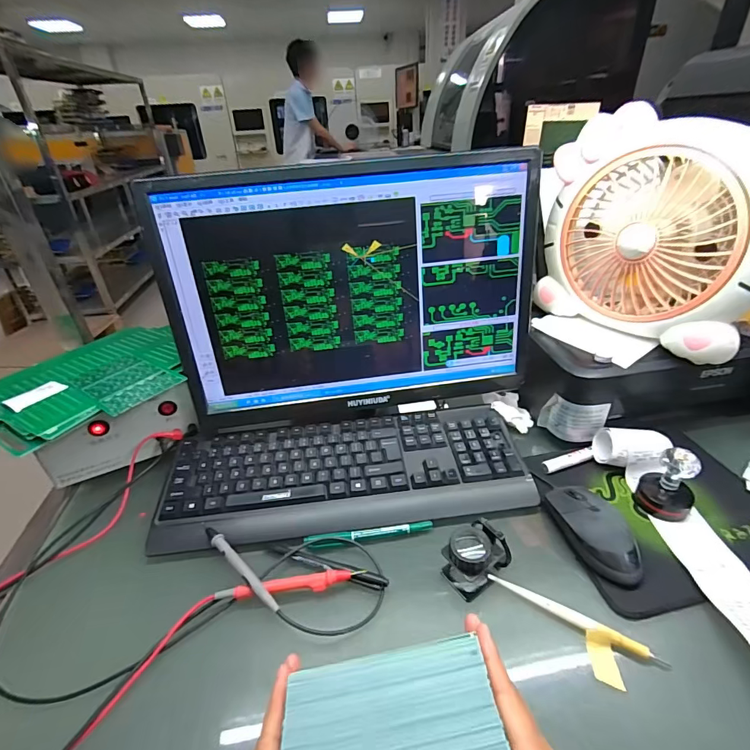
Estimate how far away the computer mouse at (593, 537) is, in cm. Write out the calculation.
Edge pixels: (568, 487), (632, 588)
True span parallel to the image plane ≈ 12.7 cm
Apparent span = √((632 - 568)² + (588 - 487)²) = 120 px
Focal length ≈ 400 px
Distance = focal length · true span / apparent span = 400 · 12.7 / 120 = 42.3 cm
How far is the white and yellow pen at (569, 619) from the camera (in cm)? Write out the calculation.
Edge pixels: (488, 576), (666, 665)
True span parallel to the image plane ≈ 17.8 cm
Apparent span = √((666 - 488)² + (665 - 576)²) = 199 px
Distance = focal length · true span / apparent span = 400 · 17.8 / 199 = 35.8 cm
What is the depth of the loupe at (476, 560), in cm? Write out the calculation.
Edge pixels: (448, 582), (499, 530)
True span parallel to the image plane ≈ 7.1 cm
Apparent span = √((499 - 448)² + (582 - 530)²) = 73 px
Distance = focal length · true span / apparent span = 400 · 7.1 / 73 = 38.9 cm
